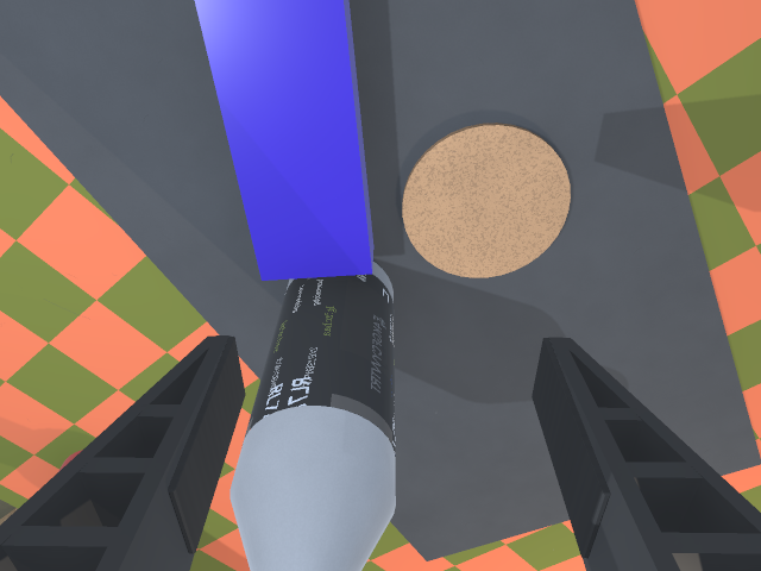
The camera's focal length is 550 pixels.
- How far are the gripper fingertips from the bottle at (321,430), in cm? Roughly is fine.
- 10 centimetres
- Determine the left-right offset of the coaster at (485,200) from the fingertips. In cm, please. Roughly is fine.
- 5 centimetres to the right
- closer to the fingers: the point at (347,524) or the point at (241,14)
- the point at (347,524)
